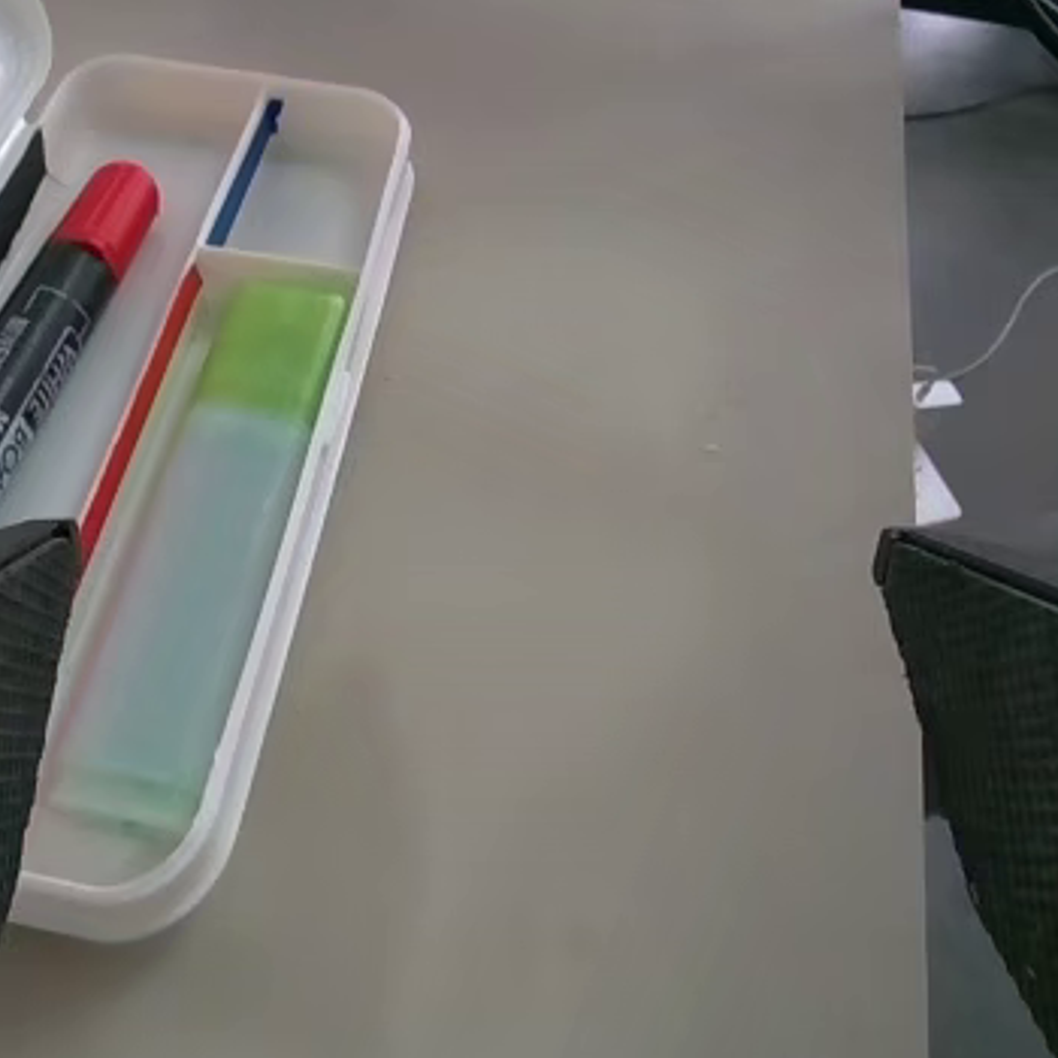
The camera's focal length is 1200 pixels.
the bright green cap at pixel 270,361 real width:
2.6 centimeters
